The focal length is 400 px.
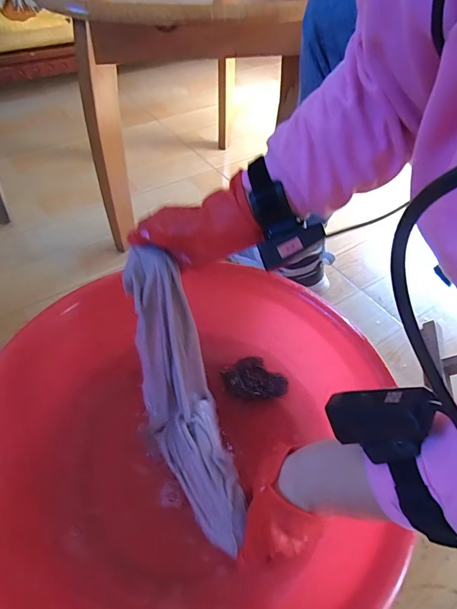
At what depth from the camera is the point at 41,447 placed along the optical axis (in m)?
0.471

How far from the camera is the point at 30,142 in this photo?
1067 mm

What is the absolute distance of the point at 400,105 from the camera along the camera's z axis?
0.304 metres

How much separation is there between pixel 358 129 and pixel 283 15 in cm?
29.0

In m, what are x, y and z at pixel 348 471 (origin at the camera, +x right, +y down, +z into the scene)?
(0.092, 0.127, 0.304)

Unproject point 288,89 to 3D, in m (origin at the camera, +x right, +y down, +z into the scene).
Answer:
(0.101, -0.364, 0.675)

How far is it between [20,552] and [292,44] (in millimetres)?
715

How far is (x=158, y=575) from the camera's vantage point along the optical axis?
430mm

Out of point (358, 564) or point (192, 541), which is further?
point (192, 541)

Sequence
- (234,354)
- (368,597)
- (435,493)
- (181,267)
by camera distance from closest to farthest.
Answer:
(435,493) → (368,597) → (181,267) → (234,354)

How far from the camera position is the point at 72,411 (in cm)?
51.9

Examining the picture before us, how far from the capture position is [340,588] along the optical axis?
0.349 m

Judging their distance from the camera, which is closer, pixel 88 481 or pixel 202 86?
pixel 88 481

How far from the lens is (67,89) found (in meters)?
1.309

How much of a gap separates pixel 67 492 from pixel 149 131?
980mm

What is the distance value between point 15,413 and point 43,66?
1.177 meters

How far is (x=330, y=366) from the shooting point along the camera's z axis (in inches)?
20.65

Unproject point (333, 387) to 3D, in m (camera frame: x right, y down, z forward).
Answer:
(0.138, 0.108, 0.521)

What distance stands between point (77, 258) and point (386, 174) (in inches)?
24.42

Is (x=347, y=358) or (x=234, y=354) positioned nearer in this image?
(x=347, y=358)

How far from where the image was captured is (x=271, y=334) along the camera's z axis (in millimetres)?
585

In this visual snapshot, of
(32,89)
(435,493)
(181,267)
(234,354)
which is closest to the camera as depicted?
(435,493)

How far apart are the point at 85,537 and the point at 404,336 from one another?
0.560m
